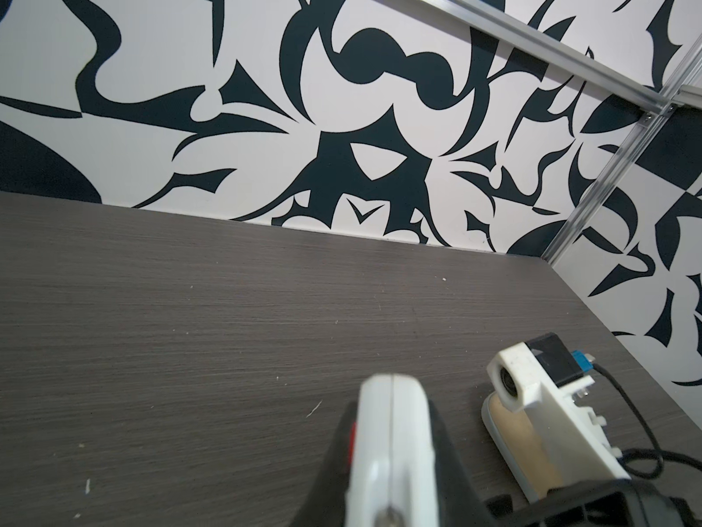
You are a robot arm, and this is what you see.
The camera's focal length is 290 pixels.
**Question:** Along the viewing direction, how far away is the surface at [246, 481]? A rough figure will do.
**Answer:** 12 inches.

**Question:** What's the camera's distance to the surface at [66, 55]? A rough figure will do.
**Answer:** 17 inches.

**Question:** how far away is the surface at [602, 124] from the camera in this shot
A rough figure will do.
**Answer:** 23 inches.

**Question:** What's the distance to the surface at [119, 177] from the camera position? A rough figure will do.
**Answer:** 21 inches.

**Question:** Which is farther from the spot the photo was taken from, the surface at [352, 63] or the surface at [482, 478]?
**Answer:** The surface at [352, 63].

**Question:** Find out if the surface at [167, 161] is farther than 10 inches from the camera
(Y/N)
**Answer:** Y.

